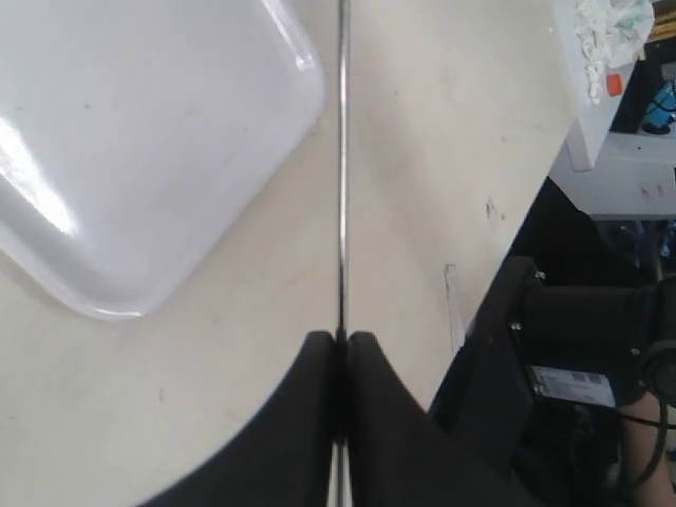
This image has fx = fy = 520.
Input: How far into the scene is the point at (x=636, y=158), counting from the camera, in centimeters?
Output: 137.3
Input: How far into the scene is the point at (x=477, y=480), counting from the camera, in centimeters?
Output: 6.5
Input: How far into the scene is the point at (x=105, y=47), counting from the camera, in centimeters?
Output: 21.7
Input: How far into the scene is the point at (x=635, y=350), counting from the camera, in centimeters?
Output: 38.8
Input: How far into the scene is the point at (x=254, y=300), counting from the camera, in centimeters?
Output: 26.5
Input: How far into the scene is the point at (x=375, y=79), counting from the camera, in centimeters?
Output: 36.5
